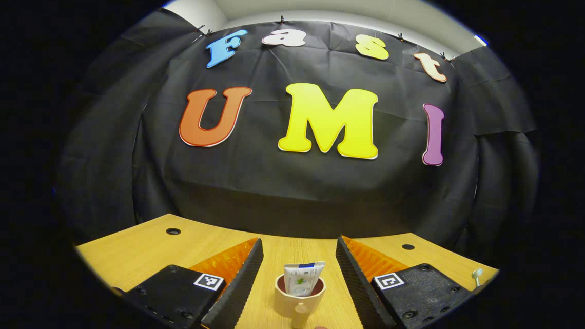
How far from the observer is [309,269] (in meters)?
0.148

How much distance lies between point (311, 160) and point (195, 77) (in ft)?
2.228

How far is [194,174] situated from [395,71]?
3.219ft

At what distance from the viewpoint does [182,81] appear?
1.718 ft

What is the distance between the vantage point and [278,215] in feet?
1.647

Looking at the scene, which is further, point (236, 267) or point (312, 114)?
point (312, 114)

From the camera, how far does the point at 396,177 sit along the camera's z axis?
0.497 m

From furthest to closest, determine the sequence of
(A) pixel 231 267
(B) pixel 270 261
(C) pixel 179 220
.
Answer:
(C) pixel 179 220, (B) pixel 270 261, (A) pixel 231 267

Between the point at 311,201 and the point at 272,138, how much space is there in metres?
0.260

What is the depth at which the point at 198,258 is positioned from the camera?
284 millimetres

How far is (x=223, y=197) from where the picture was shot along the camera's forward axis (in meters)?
0.500

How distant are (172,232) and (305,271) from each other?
1.519 ft

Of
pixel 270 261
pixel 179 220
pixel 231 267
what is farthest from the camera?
pixel 179 220

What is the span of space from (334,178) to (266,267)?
0.351m

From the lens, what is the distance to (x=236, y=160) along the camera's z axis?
512mm

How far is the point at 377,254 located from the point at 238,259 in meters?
0.105

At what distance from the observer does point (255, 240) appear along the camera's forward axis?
0.131 m

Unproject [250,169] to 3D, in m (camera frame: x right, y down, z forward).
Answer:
(-0.134, 0.016, 0.508)

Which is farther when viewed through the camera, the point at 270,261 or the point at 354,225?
the point at 354,225

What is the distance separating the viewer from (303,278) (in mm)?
149

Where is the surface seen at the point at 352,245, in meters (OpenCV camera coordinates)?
(0.050, 0.078, 0.116)

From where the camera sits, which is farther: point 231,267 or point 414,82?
point 414,82

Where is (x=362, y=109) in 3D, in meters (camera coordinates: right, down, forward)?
(0.242, -0.223, 0.511)
